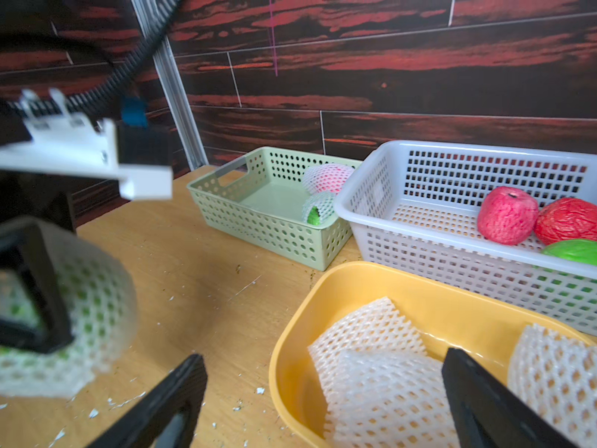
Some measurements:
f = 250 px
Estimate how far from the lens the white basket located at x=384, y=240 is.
29.0cm
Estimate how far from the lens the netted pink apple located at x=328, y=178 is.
44.3cm
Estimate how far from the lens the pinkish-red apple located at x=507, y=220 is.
31.8cm
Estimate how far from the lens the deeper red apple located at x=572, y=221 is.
28.3cm
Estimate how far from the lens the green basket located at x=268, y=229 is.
39.3cm
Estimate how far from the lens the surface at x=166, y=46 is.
68.6cm
